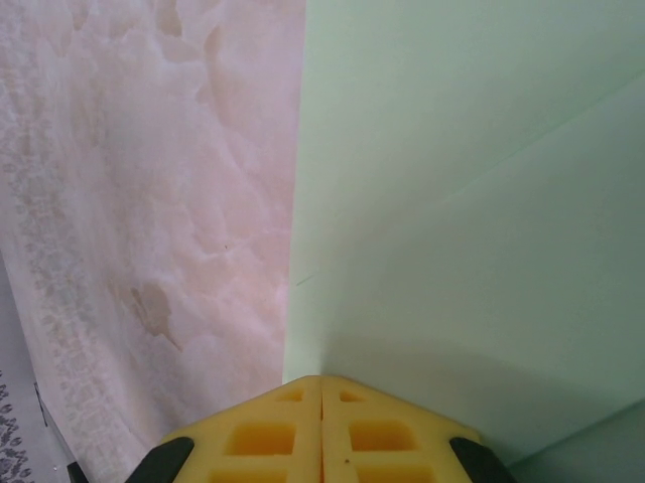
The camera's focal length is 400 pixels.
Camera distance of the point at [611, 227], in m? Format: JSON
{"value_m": 0.05}
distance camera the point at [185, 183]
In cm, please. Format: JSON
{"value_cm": 12}
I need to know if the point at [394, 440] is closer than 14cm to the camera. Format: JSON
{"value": true}
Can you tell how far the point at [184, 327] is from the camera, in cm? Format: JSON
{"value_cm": 14}
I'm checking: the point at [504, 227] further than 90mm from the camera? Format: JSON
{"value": false}
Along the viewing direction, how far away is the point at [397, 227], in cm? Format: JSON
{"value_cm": 7}
